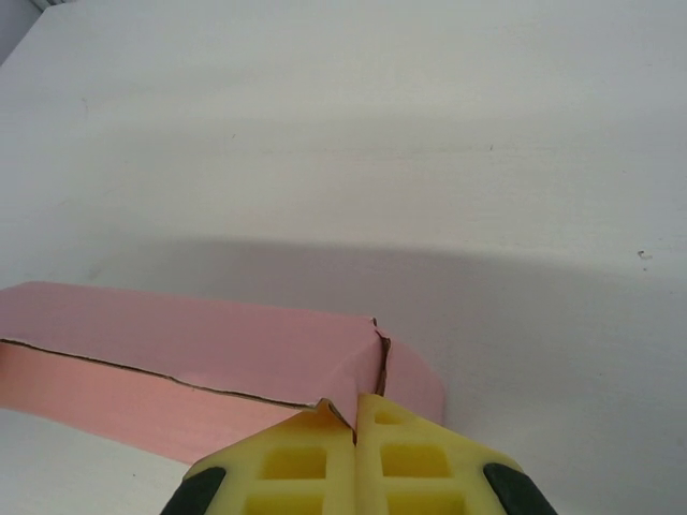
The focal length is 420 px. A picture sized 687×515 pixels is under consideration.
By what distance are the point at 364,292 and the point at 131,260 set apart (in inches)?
7.08

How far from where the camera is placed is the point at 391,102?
28.8 centimetres

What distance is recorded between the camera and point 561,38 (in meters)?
0.265

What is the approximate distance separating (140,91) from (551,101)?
372 mm

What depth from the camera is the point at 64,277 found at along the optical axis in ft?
1.034

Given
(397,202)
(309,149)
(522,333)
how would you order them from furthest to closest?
(309,149) > (397,202) > (522,333)

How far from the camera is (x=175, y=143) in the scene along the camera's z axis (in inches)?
13.78

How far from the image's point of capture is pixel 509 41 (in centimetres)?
27.9

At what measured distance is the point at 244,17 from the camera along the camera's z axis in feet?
1.350

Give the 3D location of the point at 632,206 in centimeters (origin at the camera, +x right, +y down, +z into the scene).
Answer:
(13.9, -2.5, 20.1)

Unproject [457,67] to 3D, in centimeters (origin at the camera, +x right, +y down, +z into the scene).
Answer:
(7.6, -12.9, 28.3)

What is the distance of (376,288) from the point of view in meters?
0.226

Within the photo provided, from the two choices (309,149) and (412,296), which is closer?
(412,296)

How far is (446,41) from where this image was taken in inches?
11.77

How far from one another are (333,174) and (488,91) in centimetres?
11.1

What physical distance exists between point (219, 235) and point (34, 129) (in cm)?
32.7

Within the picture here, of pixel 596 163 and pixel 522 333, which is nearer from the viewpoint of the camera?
pixel 522 333
